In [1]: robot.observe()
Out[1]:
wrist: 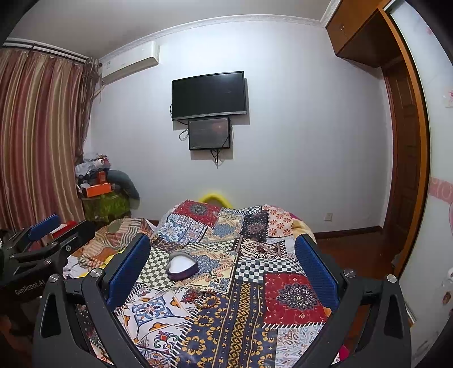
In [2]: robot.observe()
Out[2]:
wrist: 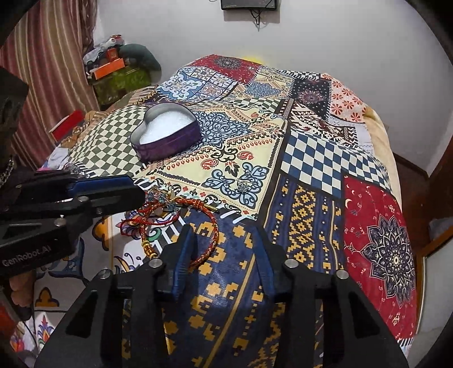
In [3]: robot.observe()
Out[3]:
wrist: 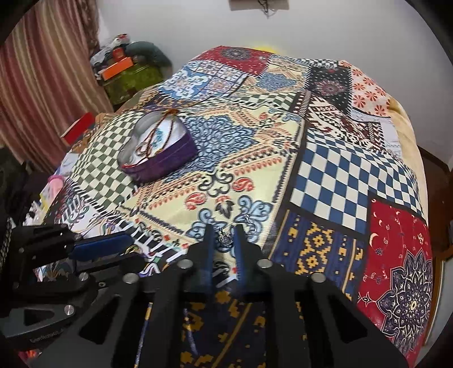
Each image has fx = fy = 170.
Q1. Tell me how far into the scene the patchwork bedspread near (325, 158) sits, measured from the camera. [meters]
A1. roughly 0.15m

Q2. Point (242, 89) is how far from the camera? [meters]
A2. roughly 0.42m

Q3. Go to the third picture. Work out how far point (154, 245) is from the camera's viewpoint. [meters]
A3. roughly 0.12m

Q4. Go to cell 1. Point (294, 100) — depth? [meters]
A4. roughly 1.42m

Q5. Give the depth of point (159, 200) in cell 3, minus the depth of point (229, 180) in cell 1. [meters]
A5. -1.55m

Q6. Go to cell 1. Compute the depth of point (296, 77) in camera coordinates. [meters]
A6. roughly 1.36m

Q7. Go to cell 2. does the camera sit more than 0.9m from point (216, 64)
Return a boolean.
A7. false

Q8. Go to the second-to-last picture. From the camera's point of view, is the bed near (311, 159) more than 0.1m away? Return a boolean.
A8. true

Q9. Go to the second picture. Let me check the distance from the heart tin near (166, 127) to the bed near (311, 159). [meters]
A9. roughly 0.20m

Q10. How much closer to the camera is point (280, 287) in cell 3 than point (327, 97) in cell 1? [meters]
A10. 1.28m

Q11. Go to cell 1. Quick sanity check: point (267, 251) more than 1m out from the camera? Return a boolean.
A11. false

